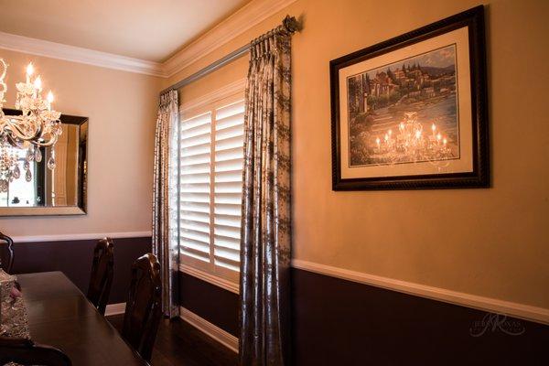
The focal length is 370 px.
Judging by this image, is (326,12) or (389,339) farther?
(326,12)

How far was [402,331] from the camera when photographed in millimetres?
1906

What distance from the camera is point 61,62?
12.8 feet

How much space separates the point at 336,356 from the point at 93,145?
10.8 feet

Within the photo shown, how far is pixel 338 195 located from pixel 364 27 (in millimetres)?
979

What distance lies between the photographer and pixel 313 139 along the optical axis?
245 centimetres

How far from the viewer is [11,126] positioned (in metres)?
2.27

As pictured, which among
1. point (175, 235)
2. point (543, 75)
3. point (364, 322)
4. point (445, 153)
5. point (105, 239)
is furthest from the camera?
point (175, 235)

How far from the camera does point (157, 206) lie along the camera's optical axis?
4113 millimetres

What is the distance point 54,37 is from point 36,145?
6.29 feet

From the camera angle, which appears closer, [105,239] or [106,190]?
[105,239]

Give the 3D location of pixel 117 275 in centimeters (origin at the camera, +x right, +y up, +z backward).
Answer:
(-174, -103, -416)

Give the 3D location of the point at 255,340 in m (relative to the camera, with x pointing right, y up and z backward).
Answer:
(-0.13, -1.07, -2.54)

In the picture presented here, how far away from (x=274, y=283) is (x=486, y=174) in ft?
4.72

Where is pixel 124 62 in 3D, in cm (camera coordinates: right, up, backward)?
(-169, 136, -422)

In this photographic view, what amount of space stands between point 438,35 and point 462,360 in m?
1.49

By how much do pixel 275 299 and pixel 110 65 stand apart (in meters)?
3.25

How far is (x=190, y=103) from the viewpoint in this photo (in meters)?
3.91

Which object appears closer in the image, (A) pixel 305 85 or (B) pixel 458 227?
(B) pixel 458 227

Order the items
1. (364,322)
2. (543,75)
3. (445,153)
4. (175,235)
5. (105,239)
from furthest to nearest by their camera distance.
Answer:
(175,235), (105,239), (364,322), (445,153), (543,75)

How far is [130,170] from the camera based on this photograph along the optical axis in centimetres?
429

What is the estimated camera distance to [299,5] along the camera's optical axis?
2.60 metres

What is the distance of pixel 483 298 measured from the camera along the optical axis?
160 cm
